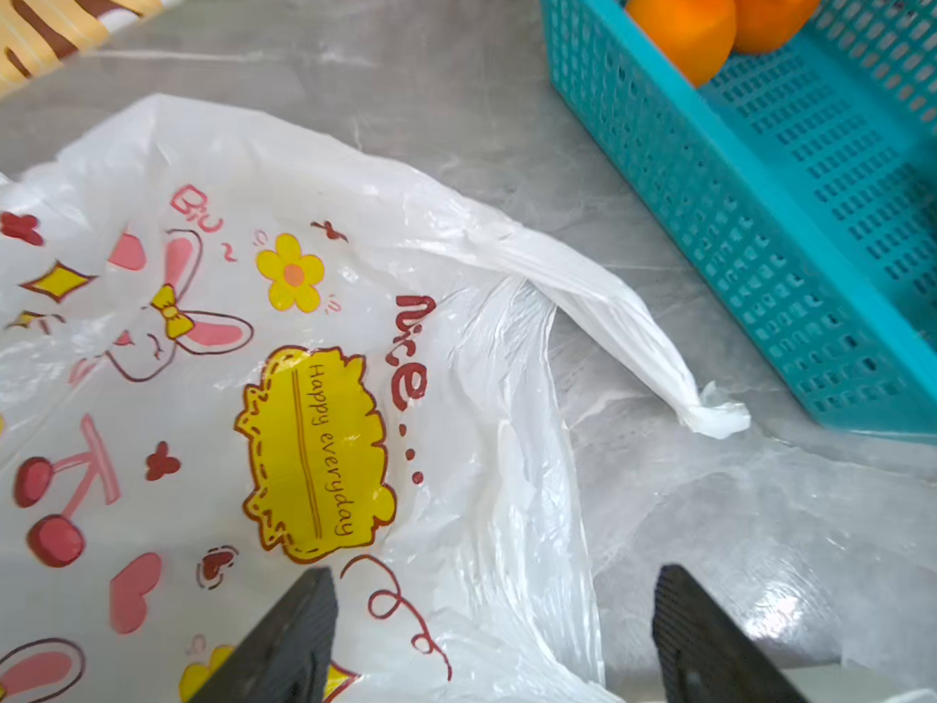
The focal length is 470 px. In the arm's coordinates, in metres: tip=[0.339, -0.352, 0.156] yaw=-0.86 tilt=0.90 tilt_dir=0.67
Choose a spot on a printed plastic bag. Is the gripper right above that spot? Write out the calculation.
Printed plastic bag: at (204, 373)
Where the gripper would land: (480, 577)
Offset right in the picture ≈ -0.146 m
Offset up in the picture ≈ 0.091 m
Picture right, in the arm's axes = (cos(yaw), sin(yaw)) = (cos(-0.86), sin(-0.86)) = (0.652, -0.758)
Picture up, in the arm's axes = (-sin(yaw), cos(yaw)) = (0.758, 0.652)
Move = offset right × picture right + offset up × picture up = -0.146 × (0.652, -0.758) + 0.091 × (0.758, 0.652) = (-0.026, 0.170) m
New position = tip + move = (0.339, -0.352) + (-0.026, 0.170) = (0.313, -0.182) m
Length of the move = √((-0.026)² + 0.170²) = 0.172 m
Lined up (within 0.02 m)? 0.172 ≥ 0.02, so no
